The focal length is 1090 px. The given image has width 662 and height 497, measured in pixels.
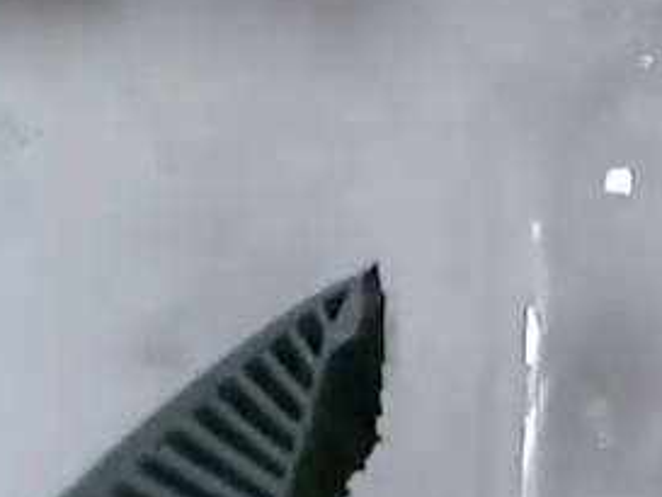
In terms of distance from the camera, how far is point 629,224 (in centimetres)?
17.0

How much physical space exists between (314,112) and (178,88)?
2.2cm

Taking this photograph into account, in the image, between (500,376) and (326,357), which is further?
(500,376)

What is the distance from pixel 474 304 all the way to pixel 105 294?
65 mm

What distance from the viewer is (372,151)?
0.176 m

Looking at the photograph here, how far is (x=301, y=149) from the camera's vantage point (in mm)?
179

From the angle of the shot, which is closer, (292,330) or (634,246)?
(292,330)

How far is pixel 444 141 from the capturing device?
0.563ft

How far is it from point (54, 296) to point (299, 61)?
0.067 metres

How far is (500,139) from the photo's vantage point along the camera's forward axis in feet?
0.553

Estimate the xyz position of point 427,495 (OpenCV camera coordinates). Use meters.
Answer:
(0.018, 0.046, 0.209)

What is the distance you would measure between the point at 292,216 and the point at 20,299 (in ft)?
0.180

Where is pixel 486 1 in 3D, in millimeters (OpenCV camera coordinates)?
(22, -36, 156)

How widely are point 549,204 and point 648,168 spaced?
17mm

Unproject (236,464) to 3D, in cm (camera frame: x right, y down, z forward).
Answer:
(-0.8, 1.9, 10.3)

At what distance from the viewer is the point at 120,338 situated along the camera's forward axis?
20.5 centimetres

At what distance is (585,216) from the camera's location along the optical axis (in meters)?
0.171

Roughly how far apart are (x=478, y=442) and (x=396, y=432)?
1.5 cm

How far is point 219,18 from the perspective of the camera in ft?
0.556

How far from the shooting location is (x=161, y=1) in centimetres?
17.0

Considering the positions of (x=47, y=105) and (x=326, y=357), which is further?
(x=47, y=105)
